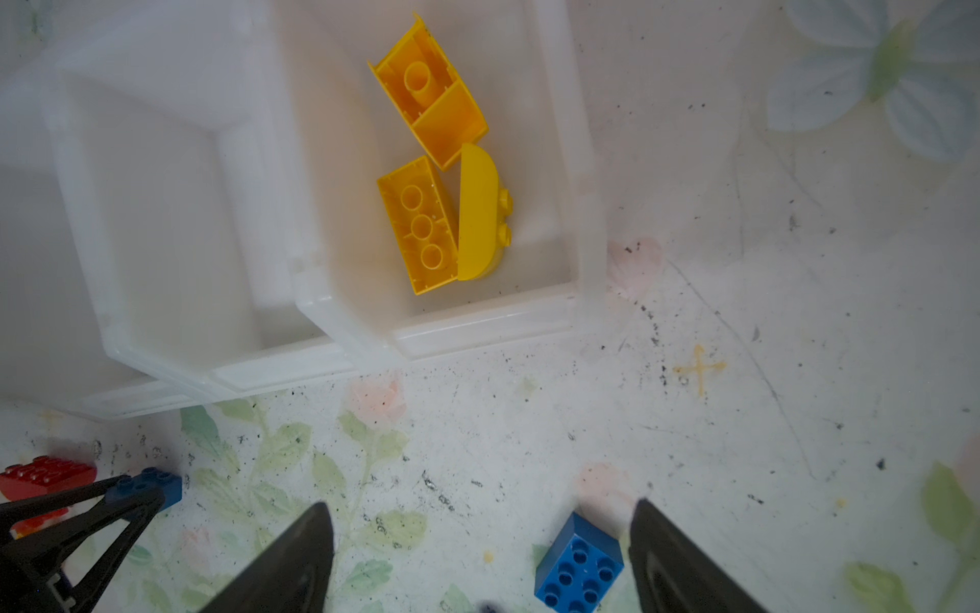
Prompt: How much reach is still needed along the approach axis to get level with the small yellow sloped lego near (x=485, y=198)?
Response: approximately 114 mm

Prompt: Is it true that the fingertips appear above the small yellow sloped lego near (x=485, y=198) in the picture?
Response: no

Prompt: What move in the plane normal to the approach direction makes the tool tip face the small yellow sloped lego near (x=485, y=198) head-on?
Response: 0 mm right and 62 mm up

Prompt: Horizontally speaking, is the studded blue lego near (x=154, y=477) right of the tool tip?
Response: no

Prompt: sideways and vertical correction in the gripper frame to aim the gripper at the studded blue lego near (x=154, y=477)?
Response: 270 mm left and 145 mm down

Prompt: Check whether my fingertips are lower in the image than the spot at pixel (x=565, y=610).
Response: no

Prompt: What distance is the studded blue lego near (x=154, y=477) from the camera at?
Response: approximately 280 mm

